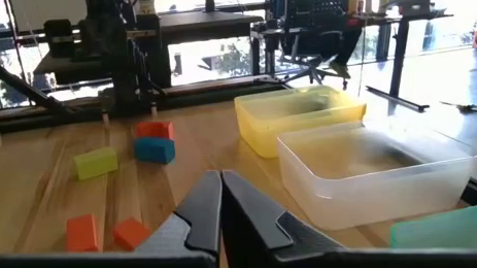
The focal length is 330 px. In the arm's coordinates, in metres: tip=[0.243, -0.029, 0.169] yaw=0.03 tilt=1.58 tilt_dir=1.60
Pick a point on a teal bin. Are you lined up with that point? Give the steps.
Teal bin: at (473, 228)
Where the gripper would land if it went straight down: below the picture
Error right in the picture ~ 0.214 m
Error up in the picture ~ 0.130 m
Picture right, in the arm's axes = (cos(yaw), sin(yaw)) = (cos(0.03), sin(0.03)) = (1.000, 0.030)
Picture up, in the arm's axes = (-sin(yaw), cos(yaw)) = (-0.030, 1.000)
Move = error right * picture right + error up * picture up = 0.214 * (1.000, 0.030) + 0.130 * (-0.030, 1.000) = (0.210, 0.136) m
Goal = tip + move = (0.243, -0.029) + (0.210, 0.136) = (0.453, 0.107) m
Distance to move = sqrt(0.210**2 + 0.136**2) = 0.250 m
Lined up (within 0.02 m)? 0.250 >= 0.02, so no
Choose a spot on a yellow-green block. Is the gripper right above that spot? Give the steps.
Yellow-green block: at (95, 163)
Where the gripper would land if it went straight down: below the picture
Error right in the picture ~ -0.164 m
Error up in the picture ~ 0.357 m
Picture right, in the arm's axes = (cos(yaw), sin(yaw)) = (cos(0.03), sin(0.03)) = (1.000, 0.030)
Picture up, in the arm's axes = (-sin(yaw), cos(yaw)) = (-0.030, 1.000)
Move = error right * picture right + error up * picture up = -0.164 * (1.000, 0.030) + 0.357 * (-0.030, 1.000) = (-0.175, 0.352) m
Goal = tip + move = (0.243, -0.029) + (-0.175, 0.352) = (0.068, 0.323) m
Distance to move = sqrt((-0.175)**2 + 0.352**2) = 0.393 m
Lined up (within 0.02 m)? 0.393 >= 0.02, so no
